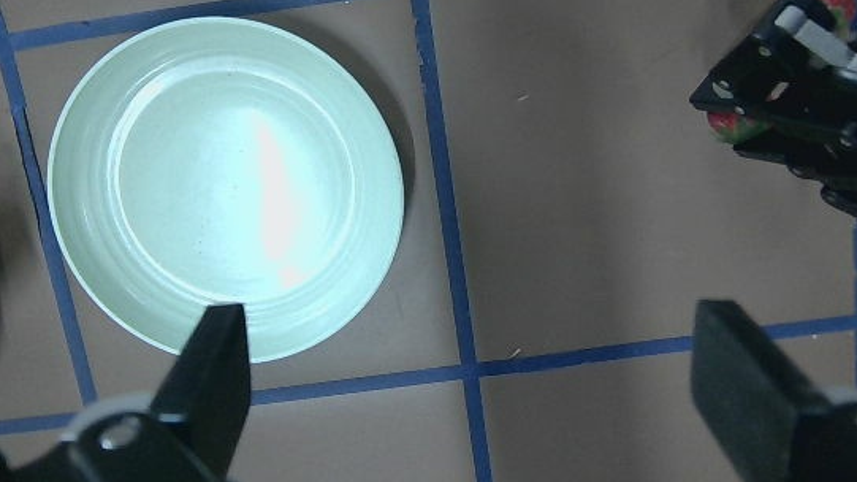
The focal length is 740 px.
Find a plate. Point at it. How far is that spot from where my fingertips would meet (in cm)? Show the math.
Where the fingertips would meet: pixel (469, 317), depth ~ 15.9 cm
Plate: pixel (225, 164), depth ~ 42.8 cm
Ahead = object depth - fingertip depth = 42.8 - 15.9 = 26.9 cm
Right of the fingertips ~ -12.2 cm
Down from the fingertips ~ -2.3 cm
Straight-line distance = sqrt(ahead**2 + right**2 + down**2) = sqrt(26.9**2 + (-12.2)**2 + (-2.3)**2) = 29.6 cm
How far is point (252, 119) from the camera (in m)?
0.423
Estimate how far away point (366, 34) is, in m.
0.418
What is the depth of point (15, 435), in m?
0.472
